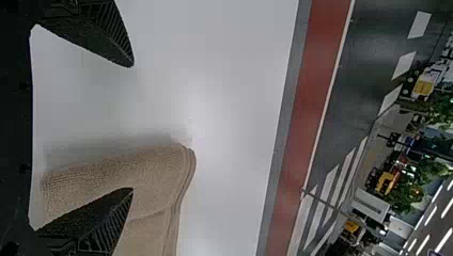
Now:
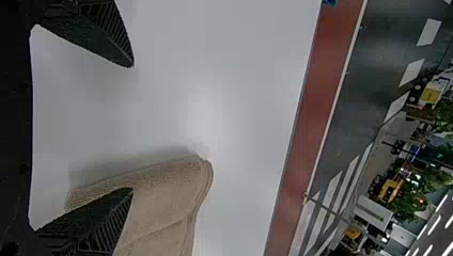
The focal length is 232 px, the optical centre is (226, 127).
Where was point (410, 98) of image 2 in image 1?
[403, 91]
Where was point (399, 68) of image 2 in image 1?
[390, 61]
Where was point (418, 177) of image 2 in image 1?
[413, 169]
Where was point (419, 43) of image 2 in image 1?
[410, 35]
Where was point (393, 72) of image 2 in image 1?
[385, 65]
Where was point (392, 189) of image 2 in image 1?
[388, 181]
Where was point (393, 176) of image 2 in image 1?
[389, 169]
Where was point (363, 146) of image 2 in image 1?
[359, 140]
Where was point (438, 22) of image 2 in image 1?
[428, 15]
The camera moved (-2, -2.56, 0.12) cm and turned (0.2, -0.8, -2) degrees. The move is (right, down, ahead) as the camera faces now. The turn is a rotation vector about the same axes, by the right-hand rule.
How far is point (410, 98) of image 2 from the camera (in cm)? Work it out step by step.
Same point in image 1: (403, 91)
Lens distortion: small
Corrected for the turn = (403, 91) rotated by (-0.2, 0.8, 2) degrees = (409, 98)
Disparity in x = 409 - 410 = -1 px, too small to triangulate
Estimated depth: about 726.1 cm
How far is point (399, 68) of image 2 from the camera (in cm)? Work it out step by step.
Same point in image 1: (390, 61)
Lens distortion: small
Corrected for the turn = (390, 61) rotated by (-0.2, 0.8, 2) degrees = (397, 67)
Disparity in x = 397 - 399 = -2 px, too small to triangulate
Estimated depth: about 477.4 cm
